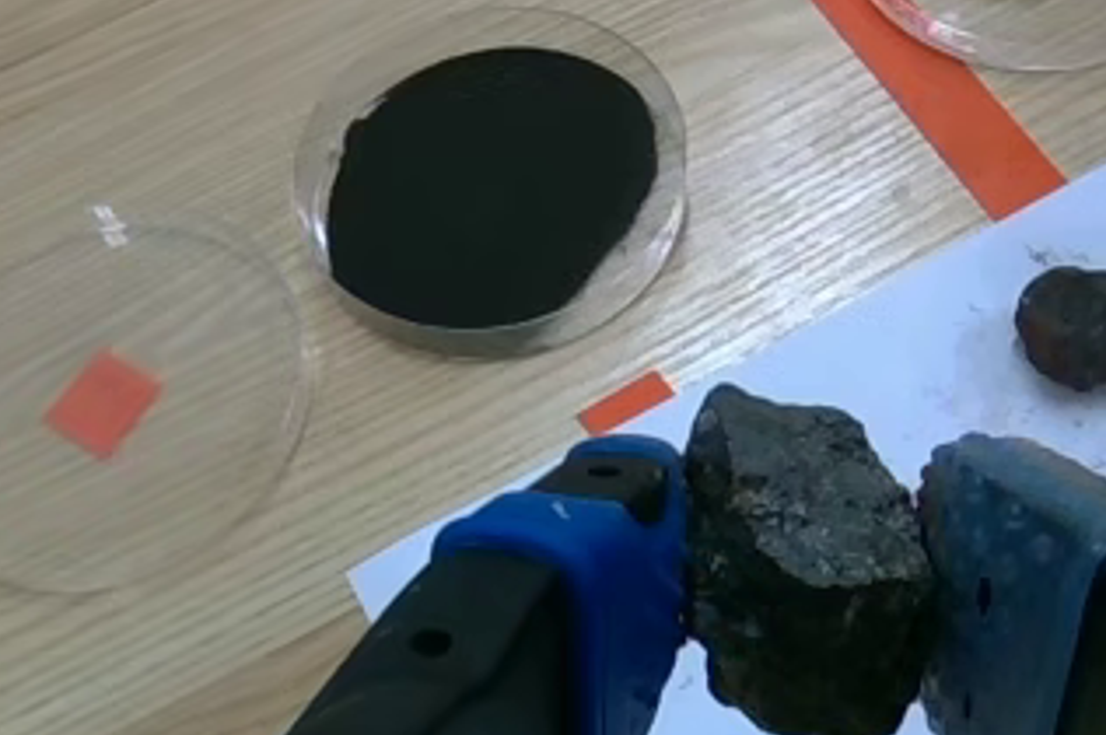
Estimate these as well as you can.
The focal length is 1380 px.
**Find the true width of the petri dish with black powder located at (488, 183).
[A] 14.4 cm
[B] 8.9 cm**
B

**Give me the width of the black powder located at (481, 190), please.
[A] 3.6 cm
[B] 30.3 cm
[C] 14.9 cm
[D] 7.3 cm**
D

